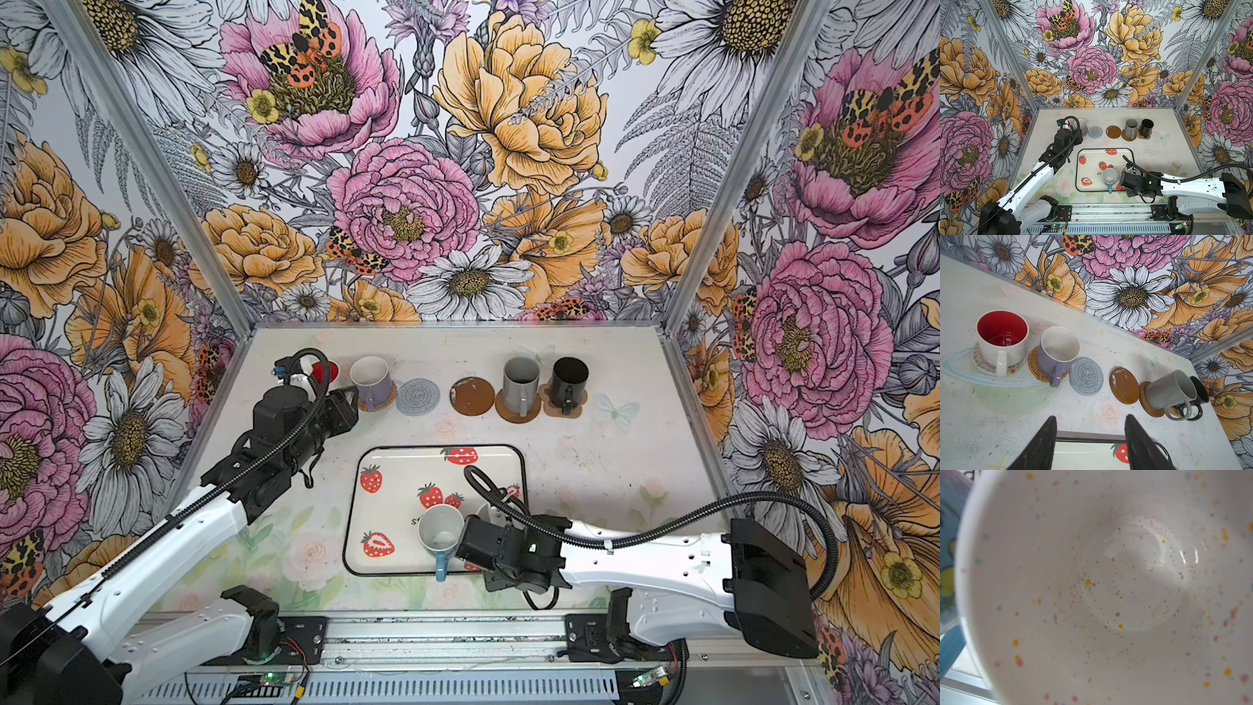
The gap between the jaw tips and the speckled mug at [1144, 572] is about 0.071 m.
